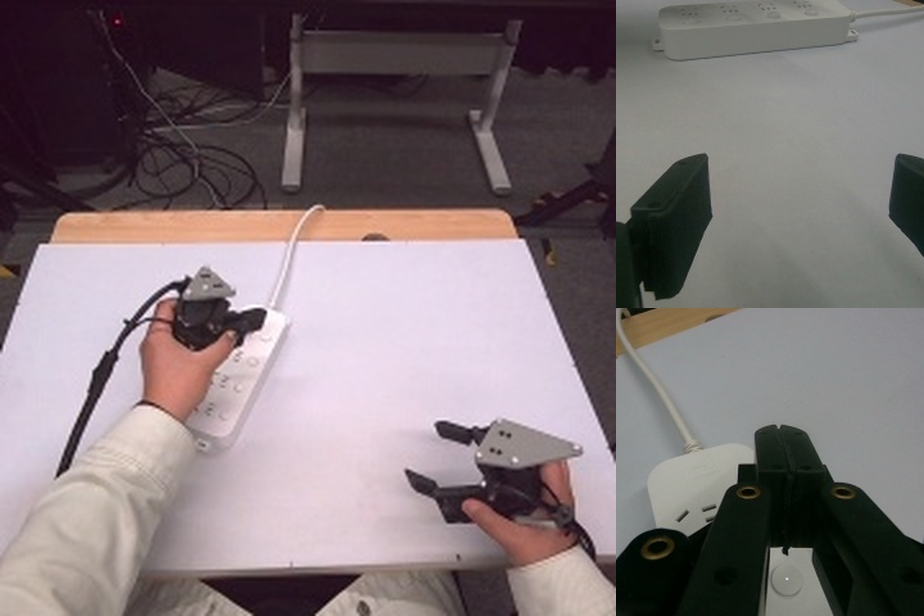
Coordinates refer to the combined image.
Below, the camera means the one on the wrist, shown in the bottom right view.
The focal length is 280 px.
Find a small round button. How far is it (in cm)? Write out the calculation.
Position in the image: (788, 580)
Edge pixels: (777, 591), (796, 567)
Apparent size = √((796 - 777)² + (591 - 567)²) = 31 px
Real size ≈ 1.4 cm
Depth = focal length × real size / apparent size = 280 × 1.4 / 31 = 12.6 cm
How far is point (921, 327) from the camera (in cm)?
35.0
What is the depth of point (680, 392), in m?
0.251
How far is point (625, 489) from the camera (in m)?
0.189
